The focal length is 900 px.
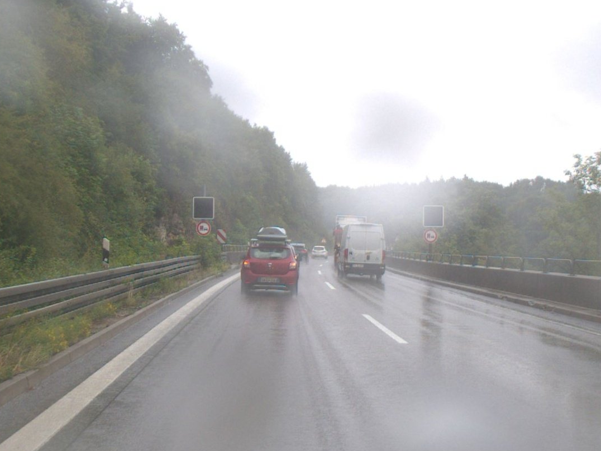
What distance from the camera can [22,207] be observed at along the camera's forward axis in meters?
20.3

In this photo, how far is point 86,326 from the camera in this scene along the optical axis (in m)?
13.5

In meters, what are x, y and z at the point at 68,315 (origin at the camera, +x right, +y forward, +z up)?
(-3.43, 13.28, -1.26)

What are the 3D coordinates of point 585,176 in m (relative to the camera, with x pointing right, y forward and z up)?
(13.77, 43.75, 2.27)

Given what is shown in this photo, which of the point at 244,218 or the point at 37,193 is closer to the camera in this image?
the point at 37,193

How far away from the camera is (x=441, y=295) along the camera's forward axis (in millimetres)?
47954

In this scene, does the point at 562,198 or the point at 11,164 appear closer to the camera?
the point at 11,164

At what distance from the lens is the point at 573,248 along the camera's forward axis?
4207 cm

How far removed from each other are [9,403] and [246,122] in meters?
38.8

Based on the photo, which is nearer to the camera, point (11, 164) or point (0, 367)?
point (0, 367)

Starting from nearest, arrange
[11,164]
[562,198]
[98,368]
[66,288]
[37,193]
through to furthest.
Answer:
[98,368], [66,288], [11,164], [37,193], [562,198]

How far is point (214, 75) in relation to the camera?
151 feet

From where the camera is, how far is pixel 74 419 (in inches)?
308

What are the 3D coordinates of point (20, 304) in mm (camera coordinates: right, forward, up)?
(-3499, 11269, -946)

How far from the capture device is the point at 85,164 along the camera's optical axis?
3214cm

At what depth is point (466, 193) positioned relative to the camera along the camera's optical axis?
47.8 metres

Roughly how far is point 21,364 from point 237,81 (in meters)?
37.6

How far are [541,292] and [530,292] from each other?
4.66 ft

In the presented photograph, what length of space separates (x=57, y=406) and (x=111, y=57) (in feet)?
230

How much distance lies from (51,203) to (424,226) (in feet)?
97.9

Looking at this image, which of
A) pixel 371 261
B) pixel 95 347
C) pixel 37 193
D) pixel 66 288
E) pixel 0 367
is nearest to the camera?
pixel 0 367

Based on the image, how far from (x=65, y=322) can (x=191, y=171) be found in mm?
33621

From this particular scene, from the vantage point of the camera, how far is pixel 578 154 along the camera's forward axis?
144 ft
